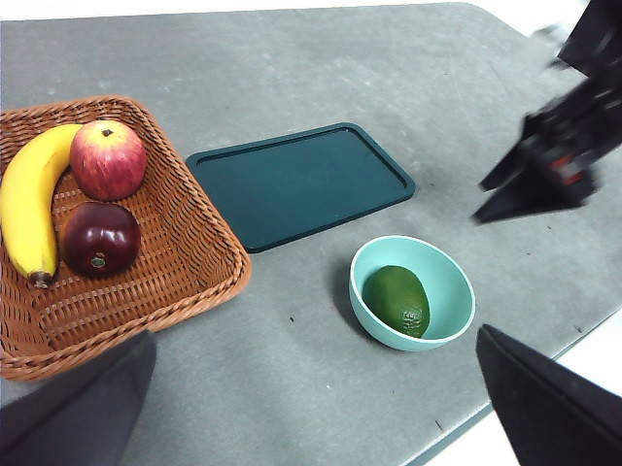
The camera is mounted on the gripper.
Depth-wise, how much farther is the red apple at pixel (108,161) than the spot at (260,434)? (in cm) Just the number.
6.9
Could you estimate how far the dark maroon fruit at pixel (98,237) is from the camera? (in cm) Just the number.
36.6
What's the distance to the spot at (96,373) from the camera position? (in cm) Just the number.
9.6
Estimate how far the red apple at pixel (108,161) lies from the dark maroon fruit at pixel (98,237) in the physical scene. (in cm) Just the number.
8.9
